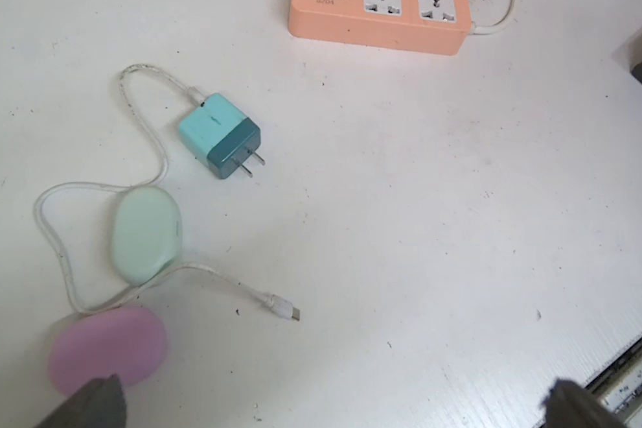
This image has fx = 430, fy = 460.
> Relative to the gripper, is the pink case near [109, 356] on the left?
yes
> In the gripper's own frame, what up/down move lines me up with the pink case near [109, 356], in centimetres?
The gripper should go 11.2 centimetres down.
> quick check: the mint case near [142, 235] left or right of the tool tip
Hmm, left.
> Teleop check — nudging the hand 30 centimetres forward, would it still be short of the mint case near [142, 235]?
no
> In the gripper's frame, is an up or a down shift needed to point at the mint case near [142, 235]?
It's down in the gripper's frame.
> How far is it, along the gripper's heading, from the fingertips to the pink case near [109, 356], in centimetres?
I'd say 10.4 centimetres.
